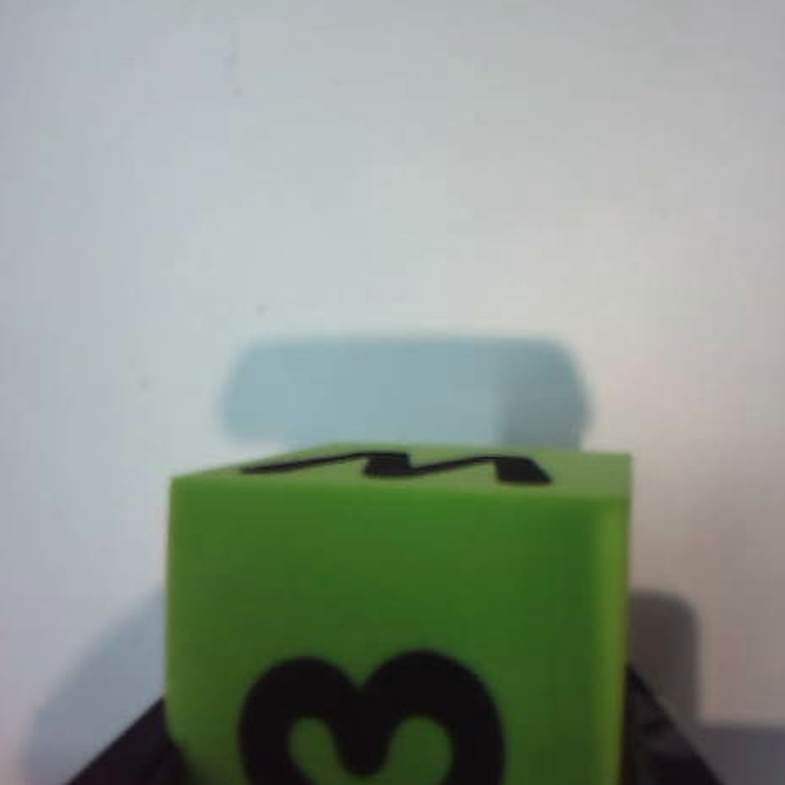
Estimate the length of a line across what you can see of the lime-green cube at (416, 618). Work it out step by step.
True size ~ 4.9 cm
Edges: (169, 618), (624, 618)
Apparent size = 624 - 169 = 455 px
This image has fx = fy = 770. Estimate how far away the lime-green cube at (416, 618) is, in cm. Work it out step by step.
Depth = focal length * true size / apparent size = 770 * 4.9 / 455 = 8.3 cm
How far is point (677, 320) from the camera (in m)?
0.17
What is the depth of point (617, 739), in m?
0.08
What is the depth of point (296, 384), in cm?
18.2
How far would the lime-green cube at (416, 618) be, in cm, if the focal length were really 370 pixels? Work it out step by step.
Depth = focal length * true size / apparent size = 370 * 4.9 / 455 = 4.0 cm
